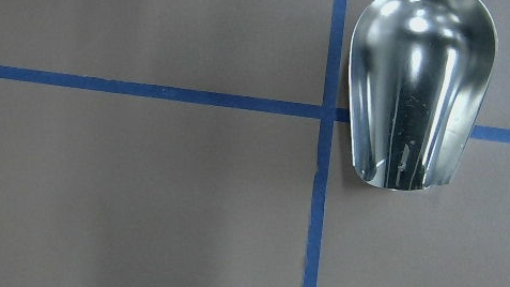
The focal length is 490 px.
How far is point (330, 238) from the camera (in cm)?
36.2
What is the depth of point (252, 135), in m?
0.374
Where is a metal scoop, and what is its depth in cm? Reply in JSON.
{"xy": [423, 41], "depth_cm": 34.1}
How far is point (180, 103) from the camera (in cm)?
37.9
